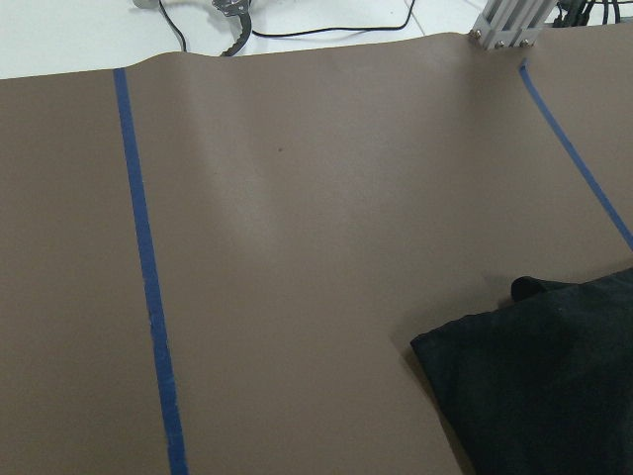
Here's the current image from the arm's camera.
From the lens, point (403, 157) is about forty-one centimetres away.
From where the picture was taken, point (101, 128) is about thirty-eight centimetres away.
Subtracting the depth of point (400, 225) from that of point (201, 41) gives twenty-two centimetres.
The 3D distance between point (201, 41) and point (497, 231) comes to forty-four centimetres.
The distance between the lens and point (522, 225) is forty centimetres.
The depth of point (558, 167) is forty-three centimetres.
Point (497, 231) is at a depth of thirty-nine centimetres.
